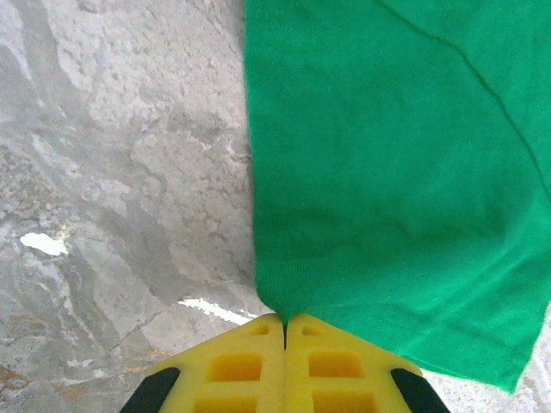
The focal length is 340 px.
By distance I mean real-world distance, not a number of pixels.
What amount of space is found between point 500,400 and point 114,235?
0.679 feet

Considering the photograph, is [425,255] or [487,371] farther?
[487,371]

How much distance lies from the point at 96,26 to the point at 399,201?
4.71 inches

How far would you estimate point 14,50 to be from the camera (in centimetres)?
9.3

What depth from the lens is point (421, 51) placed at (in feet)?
0.417

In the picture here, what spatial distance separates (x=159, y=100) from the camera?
10.6cm

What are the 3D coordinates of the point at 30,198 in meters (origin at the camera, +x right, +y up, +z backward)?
(-0.075, 0.003, -0.101)

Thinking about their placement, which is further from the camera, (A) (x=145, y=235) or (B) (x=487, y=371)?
(B) (x=487, y=371)

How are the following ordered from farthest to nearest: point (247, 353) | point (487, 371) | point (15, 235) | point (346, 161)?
1. point (487, 371)
2. point (346, 161)
3. point (15, 235)
4. point (247, 353)

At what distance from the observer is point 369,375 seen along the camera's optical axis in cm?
6.1

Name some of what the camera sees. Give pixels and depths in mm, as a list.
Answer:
- green cloth [387, 172]: 132 mm

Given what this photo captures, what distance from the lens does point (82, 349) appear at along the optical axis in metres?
0.113

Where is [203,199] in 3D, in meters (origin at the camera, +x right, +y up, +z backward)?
(-0.026, 0.003, -0.115)

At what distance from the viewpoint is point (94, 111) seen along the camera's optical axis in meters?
0.101

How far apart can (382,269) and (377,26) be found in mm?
91

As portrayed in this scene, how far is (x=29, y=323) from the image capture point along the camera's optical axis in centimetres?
10.7

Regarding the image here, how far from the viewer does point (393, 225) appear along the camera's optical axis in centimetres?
13.6
